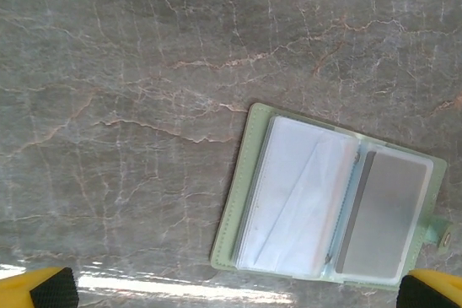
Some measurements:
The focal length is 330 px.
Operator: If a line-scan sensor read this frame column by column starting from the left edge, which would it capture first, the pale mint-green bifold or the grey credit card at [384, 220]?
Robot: The pale mint-green bifold
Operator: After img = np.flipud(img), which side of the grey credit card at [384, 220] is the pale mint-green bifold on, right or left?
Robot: Left
